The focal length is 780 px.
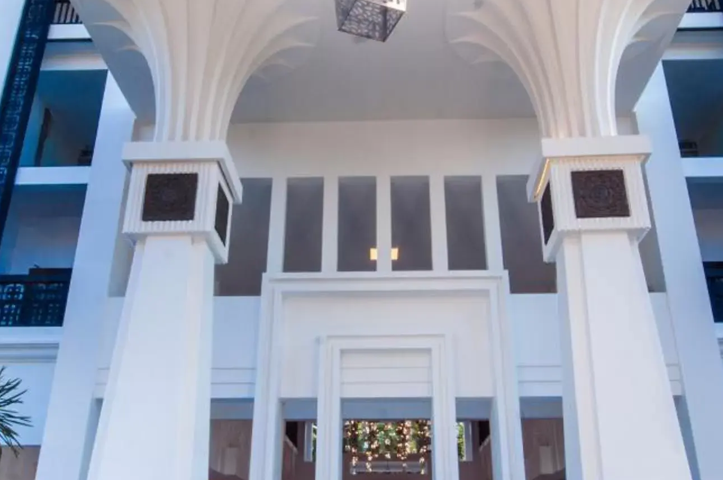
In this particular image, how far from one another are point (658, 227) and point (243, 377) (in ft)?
17.7

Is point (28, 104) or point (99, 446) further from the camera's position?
point (28, 104)

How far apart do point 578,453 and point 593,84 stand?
311 cm

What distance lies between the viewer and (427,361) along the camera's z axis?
358 inches

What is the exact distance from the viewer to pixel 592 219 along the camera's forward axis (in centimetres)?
633

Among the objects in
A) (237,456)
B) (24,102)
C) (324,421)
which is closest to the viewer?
(324,421)

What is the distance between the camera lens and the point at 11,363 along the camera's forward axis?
999 centimetres

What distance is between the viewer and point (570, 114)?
265 inches

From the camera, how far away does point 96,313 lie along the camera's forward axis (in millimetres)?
9511

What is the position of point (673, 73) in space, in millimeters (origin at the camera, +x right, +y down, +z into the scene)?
(4762, -2536, 11689)

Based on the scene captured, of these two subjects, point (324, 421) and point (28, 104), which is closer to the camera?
point (324, 421)

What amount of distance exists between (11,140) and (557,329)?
788 cm

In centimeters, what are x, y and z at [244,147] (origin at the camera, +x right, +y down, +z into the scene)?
(-154, -123, 1033)

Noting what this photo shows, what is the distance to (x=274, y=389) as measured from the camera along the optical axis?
896 centimetres

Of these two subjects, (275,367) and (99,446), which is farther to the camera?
(275,367)

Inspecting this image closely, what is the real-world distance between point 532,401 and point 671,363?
65.9 inches

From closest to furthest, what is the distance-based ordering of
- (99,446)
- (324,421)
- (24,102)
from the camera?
(99,446) < (324,421) < (24,102)

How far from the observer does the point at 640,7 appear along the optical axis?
7.22m

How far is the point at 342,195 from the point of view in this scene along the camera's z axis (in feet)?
36.1

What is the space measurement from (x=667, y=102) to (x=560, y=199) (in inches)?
195

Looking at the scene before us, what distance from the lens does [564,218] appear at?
6.34 m

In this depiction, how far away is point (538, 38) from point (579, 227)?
6.25 ft

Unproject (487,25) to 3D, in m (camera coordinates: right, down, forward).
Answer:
(1.23, -2.09, 7.52)
